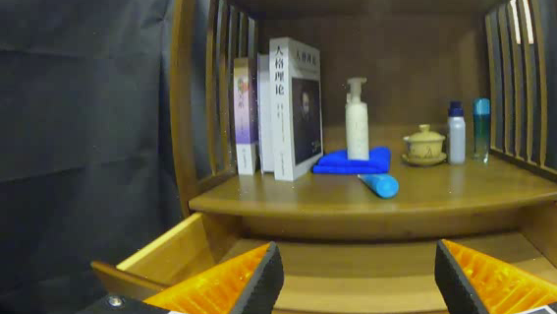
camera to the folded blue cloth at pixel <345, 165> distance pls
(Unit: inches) 22.4
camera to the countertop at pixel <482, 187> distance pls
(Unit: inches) 15.4
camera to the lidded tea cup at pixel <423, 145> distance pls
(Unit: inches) 21.5
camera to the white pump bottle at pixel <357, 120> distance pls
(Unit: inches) 23.3
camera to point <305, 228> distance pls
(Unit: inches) 21.1
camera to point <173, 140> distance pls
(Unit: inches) 16.7
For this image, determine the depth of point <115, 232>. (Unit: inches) 36.5
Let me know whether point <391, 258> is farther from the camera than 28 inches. No
